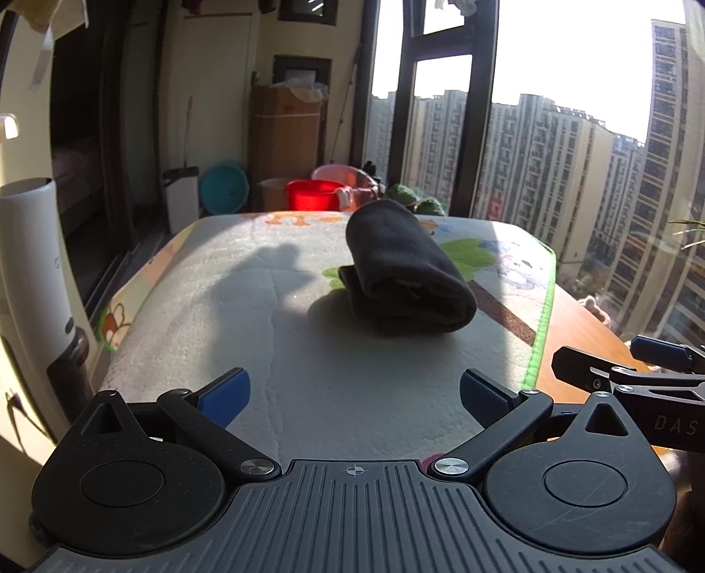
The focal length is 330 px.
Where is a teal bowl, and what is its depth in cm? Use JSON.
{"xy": [223, 187], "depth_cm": 203.7}
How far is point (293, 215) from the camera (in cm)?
58.6
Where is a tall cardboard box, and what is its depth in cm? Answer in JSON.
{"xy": [287, 132], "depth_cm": 191.9}
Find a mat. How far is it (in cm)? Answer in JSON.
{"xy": [247, 344], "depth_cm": 26.0}
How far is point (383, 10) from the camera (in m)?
1.784
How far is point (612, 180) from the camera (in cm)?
77.5
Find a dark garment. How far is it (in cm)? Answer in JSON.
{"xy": [408, 271], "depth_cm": 27.0}
